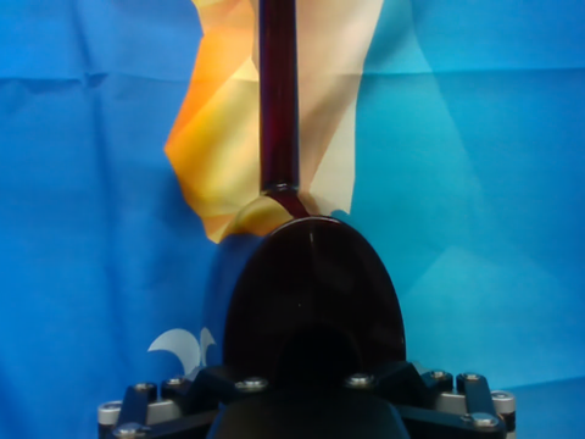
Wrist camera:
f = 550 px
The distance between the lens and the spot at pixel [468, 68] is 37 centimetres.
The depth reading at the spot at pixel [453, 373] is 36 centimetres.
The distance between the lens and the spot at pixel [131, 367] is 35 centimetres.
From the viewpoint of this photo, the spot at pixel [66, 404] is 35 centimetres away.
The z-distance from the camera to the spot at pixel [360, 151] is 37 centimetres.
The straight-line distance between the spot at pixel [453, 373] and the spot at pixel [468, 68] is 21 centimetres.
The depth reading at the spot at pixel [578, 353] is 37 centimetres.
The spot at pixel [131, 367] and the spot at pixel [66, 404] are 4 centimetres apart.
